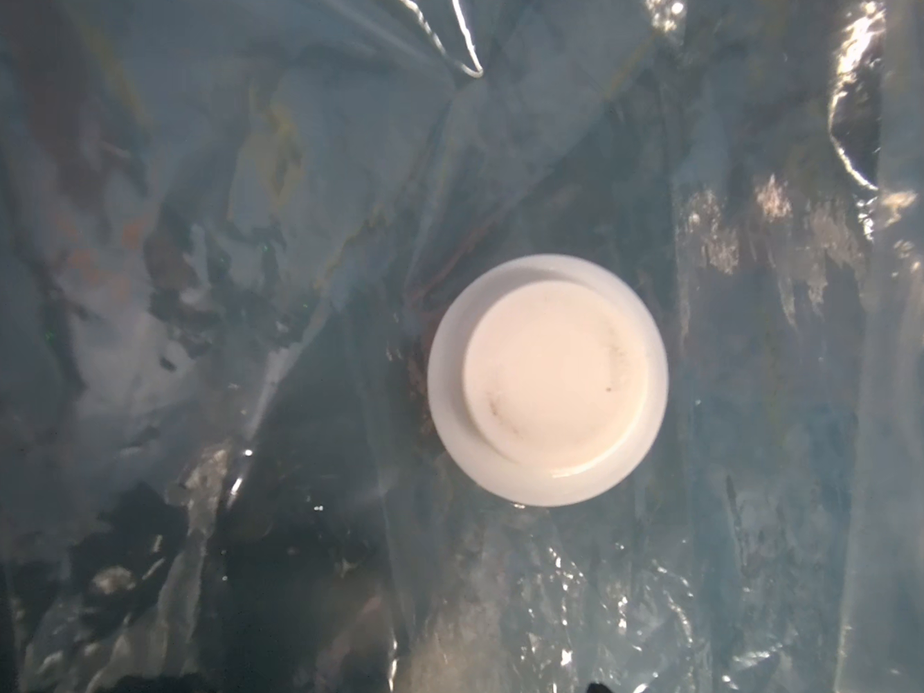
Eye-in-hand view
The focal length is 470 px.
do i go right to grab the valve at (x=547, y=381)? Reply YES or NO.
YES.
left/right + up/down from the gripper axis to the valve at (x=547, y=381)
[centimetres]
Right: 2.6 centimetres and up: 5.3 centimetres.
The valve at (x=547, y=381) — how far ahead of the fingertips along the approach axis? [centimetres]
Roughly 1.6 centimetres.
